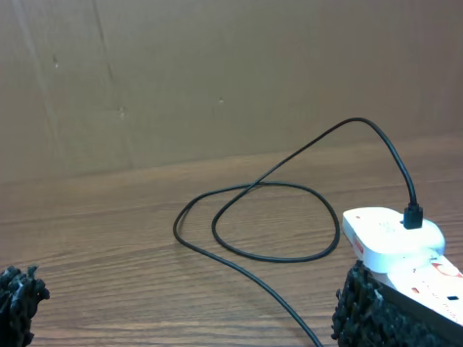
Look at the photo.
Going 8.3 cm along the direction the fingers point: short of the white adapter at 393,248 still? (yes/no) yes
left/right distance from the fingertips to the white adapter at 393,248
Tell me briefly. It's 17.8 cm right.
